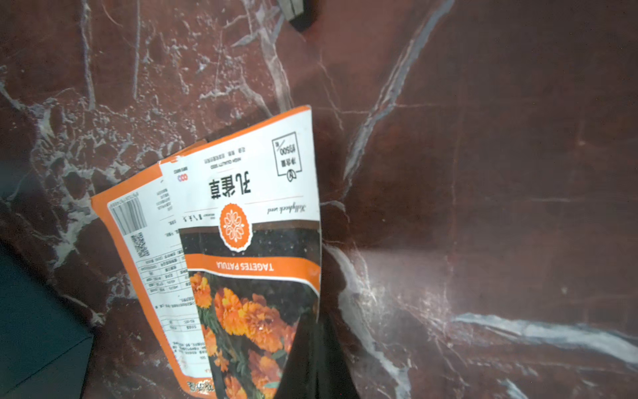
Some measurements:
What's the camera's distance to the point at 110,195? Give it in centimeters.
approximately 16.1 cm
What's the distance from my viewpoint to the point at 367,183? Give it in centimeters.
approximately 10.9 cm
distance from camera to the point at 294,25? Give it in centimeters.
approximately 9.5 cm
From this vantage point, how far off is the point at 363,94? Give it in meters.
approximately 0.101 m
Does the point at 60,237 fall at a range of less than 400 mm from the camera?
yep
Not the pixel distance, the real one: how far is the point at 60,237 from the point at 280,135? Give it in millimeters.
approximately 242 mm
